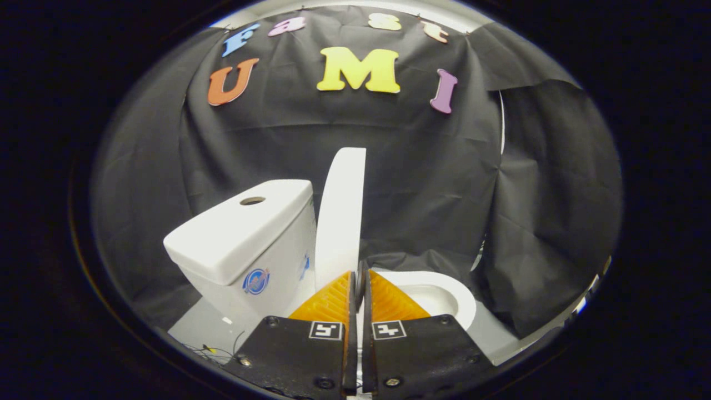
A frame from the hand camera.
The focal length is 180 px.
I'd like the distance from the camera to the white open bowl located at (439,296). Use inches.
Around 19 in.
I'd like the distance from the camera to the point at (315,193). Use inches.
Around 39 in.
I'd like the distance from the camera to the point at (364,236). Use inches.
Around 45 in.
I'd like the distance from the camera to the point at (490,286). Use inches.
Around 30 in.
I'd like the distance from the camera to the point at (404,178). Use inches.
Around 39 in.
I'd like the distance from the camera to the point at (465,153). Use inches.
Around 34 in.
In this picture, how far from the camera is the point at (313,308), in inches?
Around 3 in.
